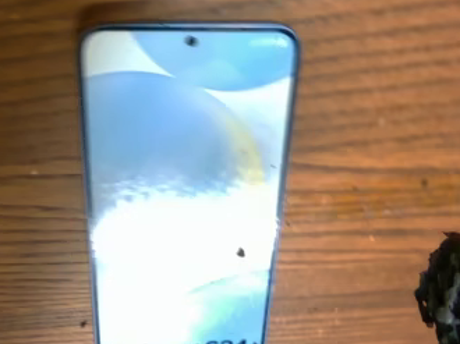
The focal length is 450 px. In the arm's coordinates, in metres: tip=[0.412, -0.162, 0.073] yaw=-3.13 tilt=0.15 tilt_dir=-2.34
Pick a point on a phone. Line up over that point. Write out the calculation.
Phone: pixel (188, 82)
Going straight down, the gripper lands at: (158, 141)
Gap right in the picture ≈ 0.010 m
Gap up in the picture ≈ 0.021 m
Picture right, in the arm's axes = (cos(yaw), sin(yaw)) = (cos(-3.13), sin(-3.13)) = (-1.000, -0.012)
Picture up, in the arm's axes = (-sin(yaw), cos(yaw)) = (0.012, -1.000)
Move = gap right × picture right + gap up × picture up = 0.010 × (-1.000, -0.012) + 0.021 × (0.012, -1.000) = (-0.010, -0.021) m
Target = tip + move = (0.412, -0.162) + (-0.010, -0.021) = (0.402, -0.183) m
Length of the move = √((-0.010)² + (-0.021)²) = 0.023 m
Lined up before moving (within 0.02 m)? 0.023 ≥ 0.02, so no
